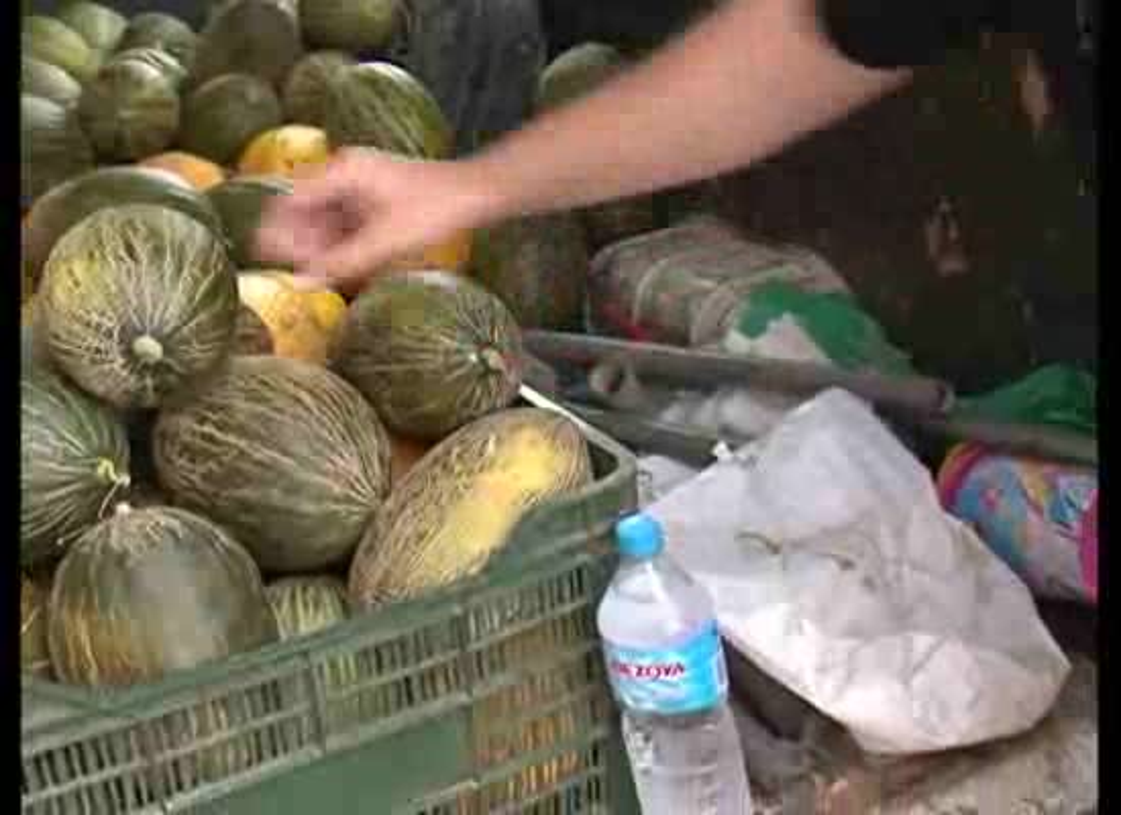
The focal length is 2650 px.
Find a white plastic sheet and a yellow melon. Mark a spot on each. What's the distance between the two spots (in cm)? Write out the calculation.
White plastic sheet: pixel (863, 583), depth ≈ 241.2 cm
Yellow melon: pixel (294, 314), depth ≈ 239.1 cm
Offset across the image ≈ 57.0 cm
Depth offset = 241.2 - 239.1 = 2.1 cm
Straight-line distance = √(offset across the image² + depth offset²) = √(57.0² + 2.1²) = 57.0 cm
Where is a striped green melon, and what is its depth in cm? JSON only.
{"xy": [465, 502], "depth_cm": 216.1}
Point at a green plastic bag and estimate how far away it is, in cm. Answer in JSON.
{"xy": [824, 327], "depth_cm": 285.1}
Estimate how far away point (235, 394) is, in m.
2.178
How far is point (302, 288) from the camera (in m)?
2.416
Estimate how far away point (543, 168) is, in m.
2.153
